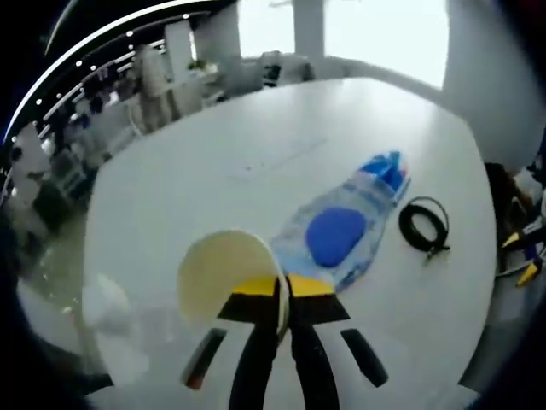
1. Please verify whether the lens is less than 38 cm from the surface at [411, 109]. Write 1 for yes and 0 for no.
0
